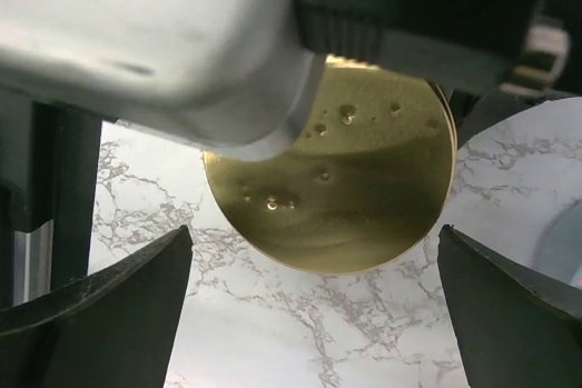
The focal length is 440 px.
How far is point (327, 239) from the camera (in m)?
0.147
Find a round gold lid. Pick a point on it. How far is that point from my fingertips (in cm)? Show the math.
Where the fingertips would meet: at (314, 245), depth ~ 14.9 cm
Round gold lid: at (339, 205), depth ~ 14.3 cm
Forward = object depth - fingertip depth = 14.3 - 14.9 = -0.6 cm
Right of the fingertips ~ 0.9 cm
Down from the fingertips ~ -1.4 cm
Straight-line distance = sqrt(forward**2 + right**2 + down**2) = sqrt((-0.6)**2 + 0.9**2 + (-1.4)**2) = 1.8 cm
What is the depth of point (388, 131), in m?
0.134
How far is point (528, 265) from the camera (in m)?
0.212
